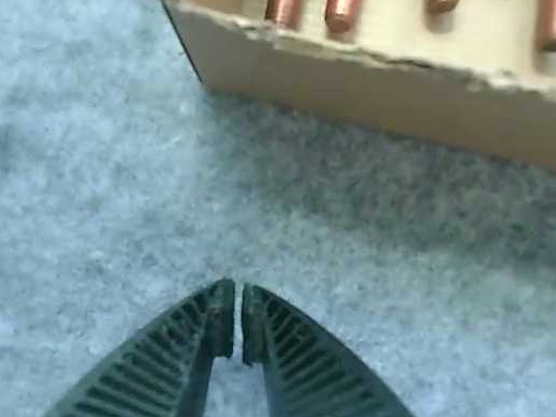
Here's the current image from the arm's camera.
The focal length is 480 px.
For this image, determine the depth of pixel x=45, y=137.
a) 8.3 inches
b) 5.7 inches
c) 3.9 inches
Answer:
b
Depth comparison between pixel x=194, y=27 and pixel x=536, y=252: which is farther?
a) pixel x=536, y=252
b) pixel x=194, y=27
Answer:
a
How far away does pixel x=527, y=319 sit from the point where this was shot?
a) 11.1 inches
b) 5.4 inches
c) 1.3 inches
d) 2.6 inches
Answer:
b
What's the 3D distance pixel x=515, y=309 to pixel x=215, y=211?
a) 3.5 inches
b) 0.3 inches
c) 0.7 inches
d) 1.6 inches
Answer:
a
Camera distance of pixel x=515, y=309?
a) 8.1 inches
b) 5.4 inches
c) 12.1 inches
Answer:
b
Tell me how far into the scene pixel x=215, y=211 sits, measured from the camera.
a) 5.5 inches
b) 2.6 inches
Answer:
a
